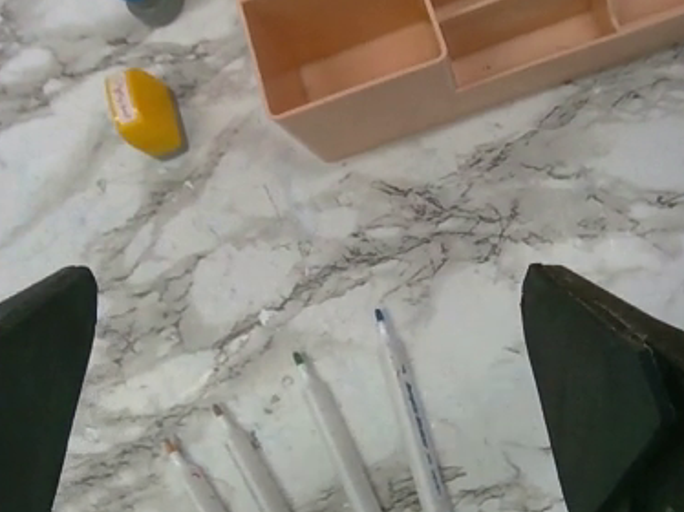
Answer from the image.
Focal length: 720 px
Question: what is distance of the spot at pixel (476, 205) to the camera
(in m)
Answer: roughly 0.380 m

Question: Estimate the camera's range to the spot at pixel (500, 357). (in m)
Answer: roughly 0.369 m

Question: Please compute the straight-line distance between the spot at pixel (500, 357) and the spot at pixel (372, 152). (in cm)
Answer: roughly 12.8 cm

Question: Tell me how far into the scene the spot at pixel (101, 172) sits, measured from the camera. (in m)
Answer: roughly 0.437 m

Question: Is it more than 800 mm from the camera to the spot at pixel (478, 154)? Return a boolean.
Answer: false

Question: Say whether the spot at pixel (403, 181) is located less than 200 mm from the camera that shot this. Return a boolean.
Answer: false

